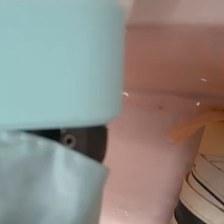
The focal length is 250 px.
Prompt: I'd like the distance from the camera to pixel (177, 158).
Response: 8.9 in.

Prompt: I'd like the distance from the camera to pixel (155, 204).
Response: 8.9 in.

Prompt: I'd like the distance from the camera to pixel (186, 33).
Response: 4.4 in.

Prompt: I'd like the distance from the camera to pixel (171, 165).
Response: 8.9 in.

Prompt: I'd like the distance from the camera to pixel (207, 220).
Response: 7.3 in.

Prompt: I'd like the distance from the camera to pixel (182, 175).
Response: 8.9 in.

